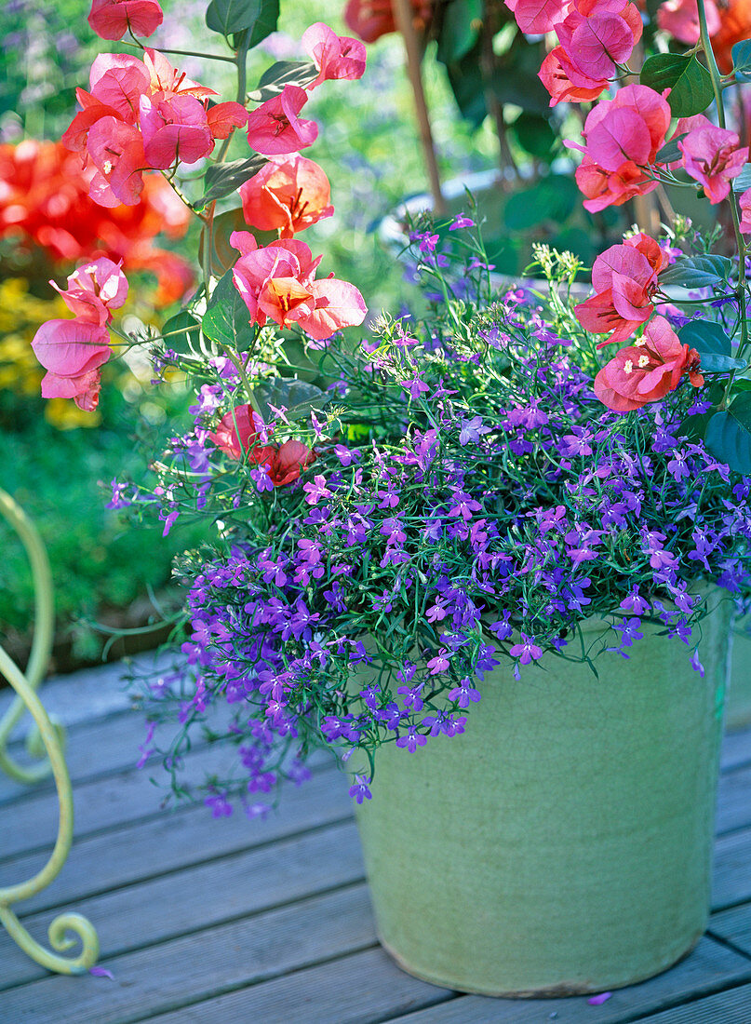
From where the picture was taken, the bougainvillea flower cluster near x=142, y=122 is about 1.17 m away.
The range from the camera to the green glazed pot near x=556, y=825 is 1.32 m.
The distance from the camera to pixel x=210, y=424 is 1.31 m.
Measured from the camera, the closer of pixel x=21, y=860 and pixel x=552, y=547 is pixel x=552, y=547.
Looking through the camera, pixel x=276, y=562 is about 1.24 m away.
